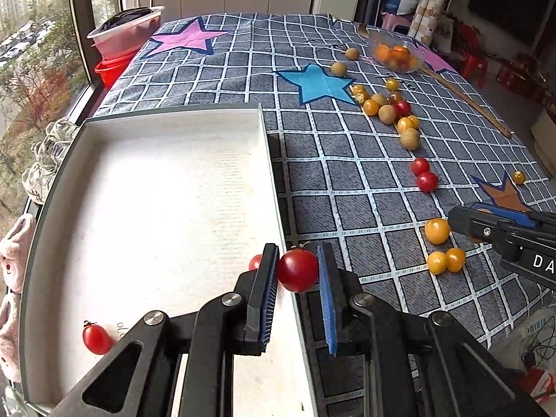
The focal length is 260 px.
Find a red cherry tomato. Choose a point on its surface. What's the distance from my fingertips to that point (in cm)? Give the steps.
Where the fingertips would meet: pixel (298, 251), depth ≈ 13.1 cm
Red cherry tomato: pixel (299, 265), depth ≈ 10.7 cm
Forward = object depth - fingertip depth = 10.7 - 13.1 = -2.4 cm
Right of the fingertips ≈ 0.0 cm
Down from the fingertips ≈ 0.0 cm
Total distance = √(forward² + right² + down²) = √((-2.4)² + 0.0² + 0.0²) = 2.4 cm
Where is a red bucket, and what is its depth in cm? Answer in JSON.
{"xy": [110, 71], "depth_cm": 82.1}
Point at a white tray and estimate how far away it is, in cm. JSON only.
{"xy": [161, 205], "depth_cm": 19.8}
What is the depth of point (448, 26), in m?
1.626
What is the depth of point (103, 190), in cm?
19.5
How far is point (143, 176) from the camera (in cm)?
21.4
